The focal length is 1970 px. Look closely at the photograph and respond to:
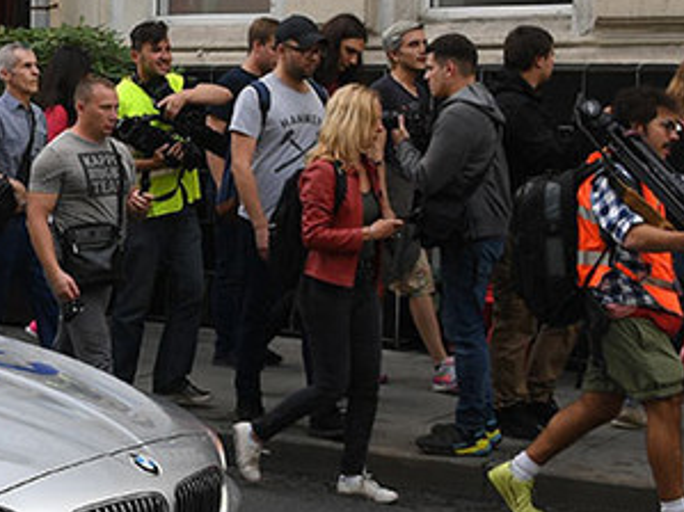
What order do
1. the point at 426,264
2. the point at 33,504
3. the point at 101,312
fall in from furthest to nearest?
the point at 426,264 > the point at 101,312 > the point at 33,504

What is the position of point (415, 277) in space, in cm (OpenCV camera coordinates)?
(39, 12, 1057)

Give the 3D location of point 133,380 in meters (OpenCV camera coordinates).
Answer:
(-1.10, 0.66, 10.43)

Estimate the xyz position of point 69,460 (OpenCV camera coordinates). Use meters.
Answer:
(-0.62, 0.47, 4.50)

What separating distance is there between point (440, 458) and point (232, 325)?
8.93 ft

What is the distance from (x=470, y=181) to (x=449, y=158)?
0.16 metres

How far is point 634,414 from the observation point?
33.2 ft

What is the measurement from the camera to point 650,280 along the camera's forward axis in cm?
738

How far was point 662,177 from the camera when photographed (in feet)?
25.2

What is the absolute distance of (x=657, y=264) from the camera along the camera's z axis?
7382mm

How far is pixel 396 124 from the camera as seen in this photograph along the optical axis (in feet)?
30.6

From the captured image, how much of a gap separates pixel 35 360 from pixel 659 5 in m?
7.20

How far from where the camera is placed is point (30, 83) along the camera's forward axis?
962 cm

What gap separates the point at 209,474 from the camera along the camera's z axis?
5018 mm

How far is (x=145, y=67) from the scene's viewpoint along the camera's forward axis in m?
11.0

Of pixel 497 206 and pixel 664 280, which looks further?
pixel 497 206

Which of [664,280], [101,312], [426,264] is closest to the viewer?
[664,280]

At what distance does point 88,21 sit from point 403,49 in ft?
16.0

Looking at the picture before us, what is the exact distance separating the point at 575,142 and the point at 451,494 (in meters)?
1.97

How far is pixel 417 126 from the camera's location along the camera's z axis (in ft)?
33.1

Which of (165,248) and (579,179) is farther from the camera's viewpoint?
(165,248)

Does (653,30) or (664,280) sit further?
(653,30)

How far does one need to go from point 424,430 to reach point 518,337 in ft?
2.14
